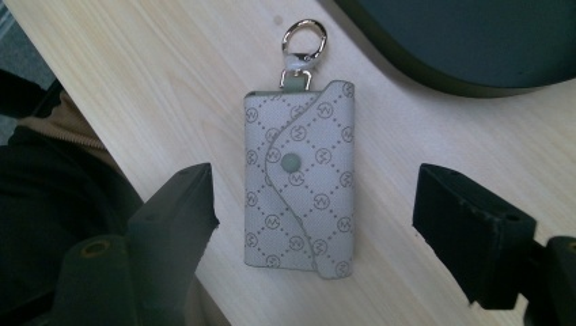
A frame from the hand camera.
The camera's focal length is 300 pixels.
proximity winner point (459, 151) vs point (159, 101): point (459, 151)
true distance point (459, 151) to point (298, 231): 10.3 cm
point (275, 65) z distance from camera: 18.8 cm
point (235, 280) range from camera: 19.7 cm
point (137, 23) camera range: 20.7 cm
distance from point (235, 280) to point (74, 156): 20.7 cm
